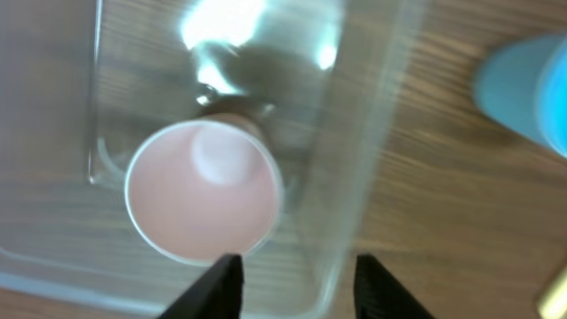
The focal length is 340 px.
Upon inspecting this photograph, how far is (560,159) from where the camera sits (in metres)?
0.262

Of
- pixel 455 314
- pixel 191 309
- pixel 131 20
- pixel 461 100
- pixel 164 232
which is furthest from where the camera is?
pixel 455 314

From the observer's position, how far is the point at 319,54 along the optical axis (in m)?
0.235

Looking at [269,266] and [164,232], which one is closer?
[164,232]

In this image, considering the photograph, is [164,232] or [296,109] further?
[296,109]

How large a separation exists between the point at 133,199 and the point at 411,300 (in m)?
0.144

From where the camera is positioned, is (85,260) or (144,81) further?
(85,260)

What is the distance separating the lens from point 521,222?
0.908ft

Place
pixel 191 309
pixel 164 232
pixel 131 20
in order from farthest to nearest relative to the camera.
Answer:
pixel 131 20
pixel 164 232
pixel 191 309

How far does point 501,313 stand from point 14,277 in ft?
1.374

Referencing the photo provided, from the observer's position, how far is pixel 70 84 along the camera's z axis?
23.7cm

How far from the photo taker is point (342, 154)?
10.11 inches

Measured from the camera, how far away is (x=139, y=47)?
231 mm

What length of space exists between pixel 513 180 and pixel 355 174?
12.9 cm

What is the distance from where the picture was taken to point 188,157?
0.804 ft

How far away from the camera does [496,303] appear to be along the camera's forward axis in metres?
0.300

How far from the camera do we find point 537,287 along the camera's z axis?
0.296 meters

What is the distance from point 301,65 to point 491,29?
13.7 cm

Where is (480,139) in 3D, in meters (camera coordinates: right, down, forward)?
(0.152, -0.015, 0.256)

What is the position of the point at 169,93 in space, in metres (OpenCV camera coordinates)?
(-0.080, -0.047, 0.241)

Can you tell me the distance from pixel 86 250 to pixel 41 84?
132 mm

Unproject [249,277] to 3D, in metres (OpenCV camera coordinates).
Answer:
(-0.028, 0.098, 0.286)

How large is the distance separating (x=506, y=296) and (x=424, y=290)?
0.077m
